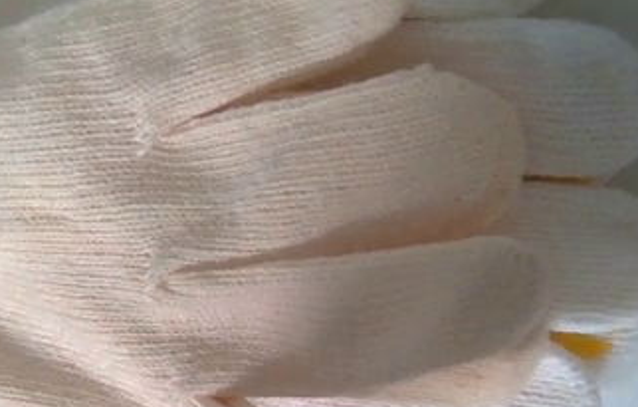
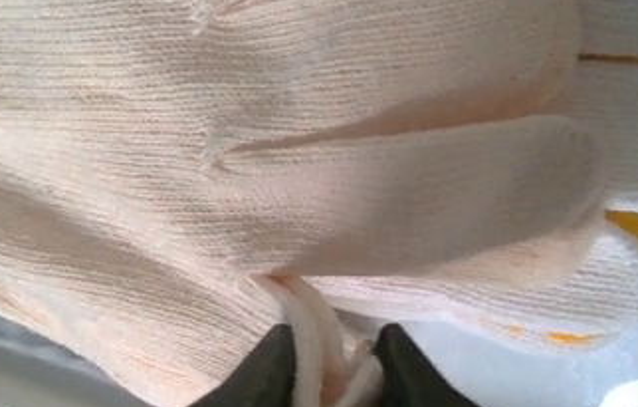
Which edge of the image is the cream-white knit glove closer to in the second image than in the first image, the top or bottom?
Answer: Top.
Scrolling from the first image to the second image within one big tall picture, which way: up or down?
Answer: Down.
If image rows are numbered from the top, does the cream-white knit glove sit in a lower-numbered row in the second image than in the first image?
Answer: Yes.
